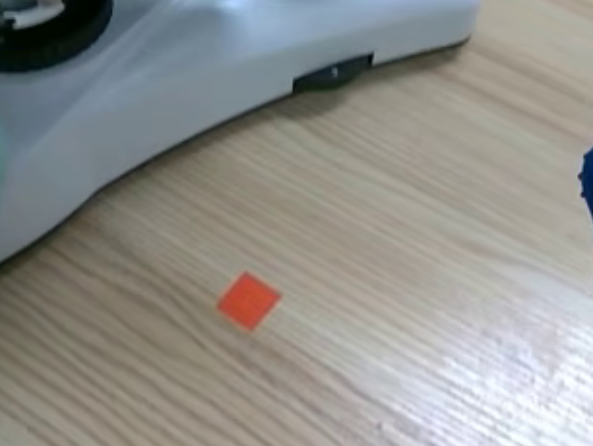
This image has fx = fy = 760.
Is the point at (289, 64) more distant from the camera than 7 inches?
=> Yes.
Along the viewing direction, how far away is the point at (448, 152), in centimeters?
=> 36
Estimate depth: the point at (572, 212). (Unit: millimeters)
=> 351
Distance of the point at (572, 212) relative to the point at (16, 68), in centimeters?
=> 25
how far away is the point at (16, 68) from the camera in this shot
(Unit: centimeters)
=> 28
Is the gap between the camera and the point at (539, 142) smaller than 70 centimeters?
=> Yes.
